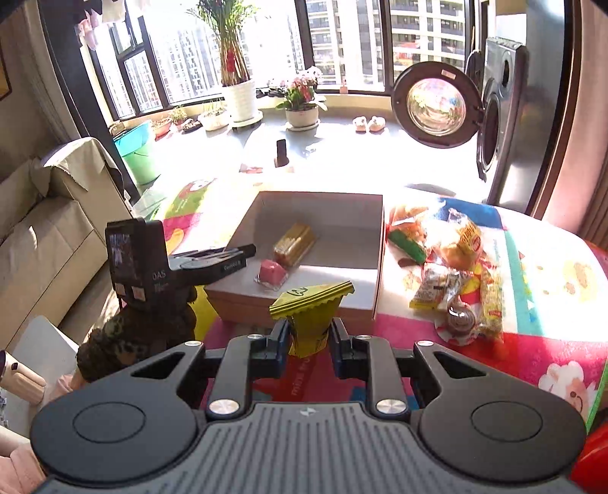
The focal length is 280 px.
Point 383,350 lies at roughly 3 inches from the camera.
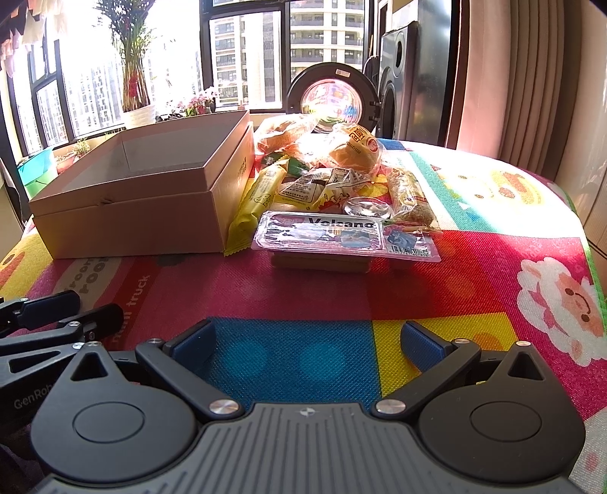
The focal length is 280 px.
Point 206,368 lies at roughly 5 inches from the camera.
